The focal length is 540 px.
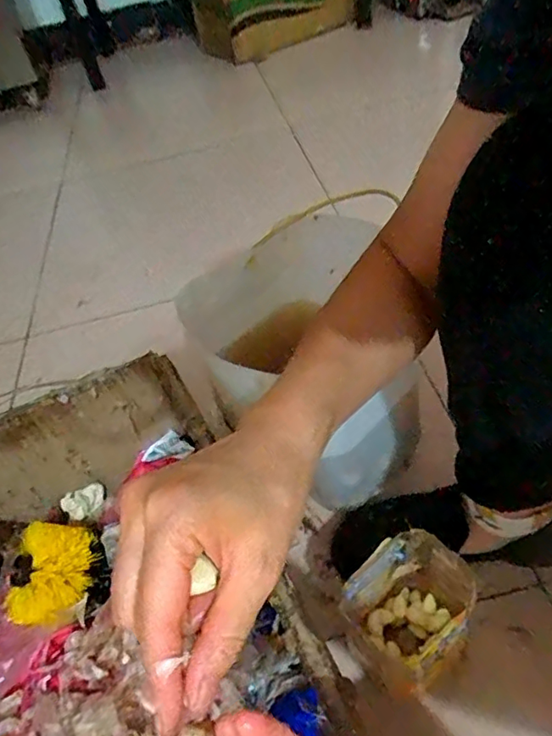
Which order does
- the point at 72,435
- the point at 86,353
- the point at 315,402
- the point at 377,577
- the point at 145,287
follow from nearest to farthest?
1. the point at 315,402
2. the point at 377,577
3. the point at 72,435
4. the point at 145,287
5. the point at 86,353

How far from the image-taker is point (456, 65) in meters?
0.469

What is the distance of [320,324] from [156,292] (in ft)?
2.023

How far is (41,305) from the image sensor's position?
0.973m

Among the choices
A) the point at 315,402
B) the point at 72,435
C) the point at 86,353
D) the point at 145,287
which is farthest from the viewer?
the point at 86,353

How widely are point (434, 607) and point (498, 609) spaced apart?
0.059 meters

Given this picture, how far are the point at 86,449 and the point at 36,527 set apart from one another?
95 mm

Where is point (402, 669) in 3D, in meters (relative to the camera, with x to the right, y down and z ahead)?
(0.113, 0.270, 0.480)

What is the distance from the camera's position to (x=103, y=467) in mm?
588

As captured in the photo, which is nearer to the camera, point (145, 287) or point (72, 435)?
point (72, 435)

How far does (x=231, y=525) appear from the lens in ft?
0.716

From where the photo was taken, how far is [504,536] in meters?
0.478

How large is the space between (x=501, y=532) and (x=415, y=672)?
14.6cm

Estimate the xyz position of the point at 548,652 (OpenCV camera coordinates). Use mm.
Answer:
(246, 257, 484)

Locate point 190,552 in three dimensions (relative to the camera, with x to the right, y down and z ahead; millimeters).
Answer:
(-33, 72, 209)

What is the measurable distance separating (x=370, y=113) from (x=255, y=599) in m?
0.412

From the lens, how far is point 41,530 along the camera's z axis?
0.495 m

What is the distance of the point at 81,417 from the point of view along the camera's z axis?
536 mm

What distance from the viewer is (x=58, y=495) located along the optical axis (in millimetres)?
579

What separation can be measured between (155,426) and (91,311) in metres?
0.539

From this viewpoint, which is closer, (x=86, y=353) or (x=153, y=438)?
(x=153, y=438)

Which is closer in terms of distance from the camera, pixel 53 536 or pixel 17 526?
pixel 53 536

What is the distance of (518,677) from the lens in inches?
18.69
